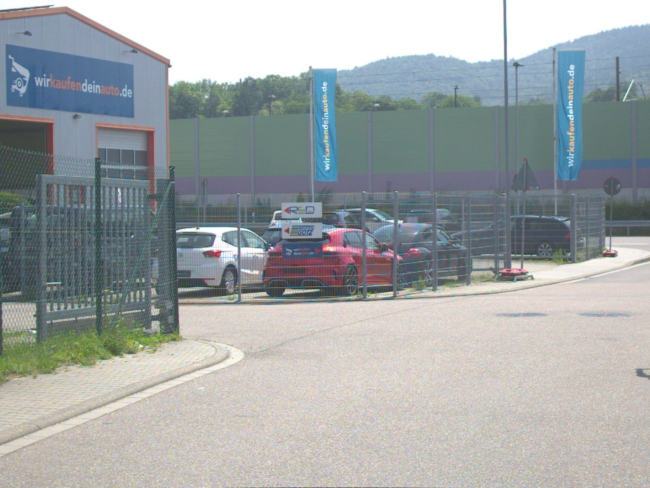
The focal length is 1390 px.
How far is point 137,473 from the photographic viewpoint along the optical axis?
8.18 m

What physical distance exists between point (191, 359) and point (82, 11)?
38.2 metres

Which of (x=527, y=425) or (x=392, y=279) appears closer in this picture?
(x=527, y=425)

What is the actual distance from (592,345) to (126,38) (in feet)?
129

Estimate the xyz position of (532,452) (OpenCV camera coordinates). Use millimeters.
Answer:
(1330, 1329, 8941)

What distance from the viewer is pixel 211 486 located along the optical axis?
306 inches

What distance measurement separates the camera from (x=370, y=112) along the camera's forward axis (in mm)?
79487

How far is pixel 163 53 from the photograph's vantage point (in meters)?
55.5

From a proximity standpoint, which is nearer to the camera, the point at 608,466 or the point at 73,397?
the point at 608,466

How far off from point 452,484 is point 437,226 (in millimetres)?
21645

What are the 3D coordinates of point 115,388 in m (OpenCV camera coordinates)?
(-1.76, 1.21, 11.70)

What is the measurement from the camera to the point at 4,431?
366 inches

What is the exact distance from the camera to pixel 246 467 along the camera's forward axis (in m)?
8.43

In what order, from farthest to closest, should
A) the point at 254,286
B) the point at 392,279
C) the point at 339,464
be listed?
the point at 392,279 → the point at 254,286 → the point at 339,464

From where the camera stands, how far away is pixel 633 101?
73.2 m

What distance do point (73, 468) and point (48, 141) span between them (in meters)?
52.6

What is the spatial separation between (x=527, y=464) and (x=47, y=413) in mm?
3685

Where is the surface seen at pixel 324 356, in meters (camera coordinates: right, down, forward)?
(0.00, 1.22, 15.15)

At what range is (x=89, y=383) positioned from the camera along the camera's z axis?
471 inches

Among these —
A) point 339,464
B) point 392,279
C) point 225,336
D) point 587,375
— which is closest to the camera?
point 339,464

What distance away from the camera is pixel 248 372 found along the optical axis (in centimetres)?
1336

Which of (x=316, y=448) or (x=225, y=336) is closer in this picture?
(x=316, y=448)

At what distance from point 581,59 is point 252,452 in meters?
48.0
